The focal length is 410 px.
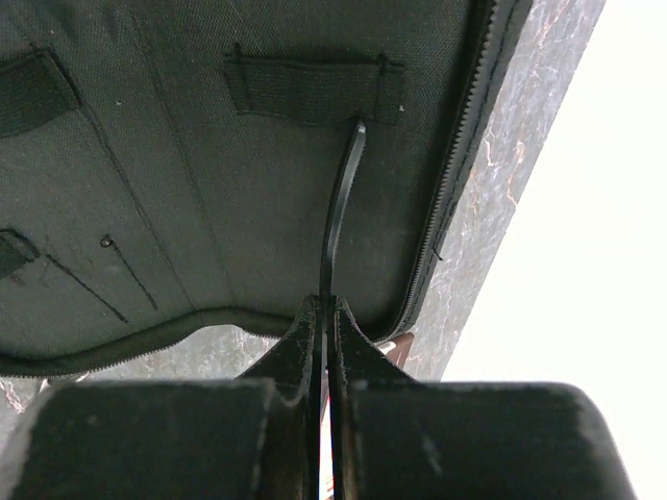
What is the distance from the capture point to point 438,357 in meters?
0.617

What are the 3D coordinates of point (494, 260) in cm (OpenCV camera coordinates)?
(22.8, 1.4, 56.8)

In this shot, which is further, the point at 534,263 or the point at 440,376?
the point at 440,376

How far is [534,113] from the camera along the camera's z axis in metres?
0.424

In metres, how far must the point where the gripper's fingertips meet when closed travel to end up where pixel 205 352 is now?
0.185

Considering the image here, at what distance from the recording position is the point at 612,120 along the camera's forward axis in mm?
444

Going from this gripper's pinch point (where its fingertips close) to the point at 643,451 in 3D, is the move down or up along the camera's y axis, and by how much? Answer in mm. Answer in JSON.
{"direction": "down", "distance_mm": 222}

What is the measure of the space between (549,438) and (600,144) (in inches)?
20.88

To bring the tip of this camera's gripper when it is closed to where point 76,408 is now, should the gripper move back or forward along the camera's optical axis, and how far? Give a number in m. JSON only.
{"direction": "back", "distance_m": 0.116}

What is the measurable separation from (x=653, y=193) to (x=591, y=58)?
0.527 ft

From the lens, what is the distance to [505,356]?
1.992 ft

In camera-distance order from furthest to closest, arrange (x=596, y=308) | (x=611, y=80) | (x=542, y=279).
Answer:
(x=542, y=279) > (x=596, y=308) > (x=611, y=80)

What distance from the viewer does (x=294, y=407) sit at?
43 mm

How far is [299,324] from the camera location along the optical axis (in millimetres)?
117

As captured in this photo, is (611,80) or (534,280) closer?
(611,80)

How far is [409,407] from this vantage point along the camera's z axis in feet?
0.109

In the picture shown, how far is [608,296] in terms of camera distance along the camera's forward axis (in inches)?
19.01

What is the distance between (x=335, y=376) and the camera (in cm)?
8.4

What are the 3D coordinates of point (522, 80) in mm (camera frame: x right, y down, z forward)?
(180, -161, 381)

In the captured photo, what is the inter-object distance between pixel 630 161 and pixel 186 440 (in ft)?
1.773

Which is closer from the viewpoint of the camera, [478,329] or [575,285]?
[575,285]

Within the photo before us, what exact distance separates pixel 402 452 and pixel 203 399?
17 millimetres

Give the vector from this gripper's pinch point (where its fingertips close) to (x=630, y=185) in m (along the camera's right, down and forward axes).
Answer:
(0.331, -0.092, 0.295)

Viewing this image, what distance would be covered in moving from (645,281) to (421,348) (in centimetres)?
27.0

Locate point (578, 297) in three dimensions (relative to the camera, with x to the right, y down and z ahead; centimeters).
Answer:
(31.2, 5.9, 51.0)

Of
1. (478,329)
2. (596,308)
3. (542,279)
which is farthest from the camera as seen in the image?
(478,329)

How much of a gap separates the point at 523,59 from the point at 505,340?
0.396 meters
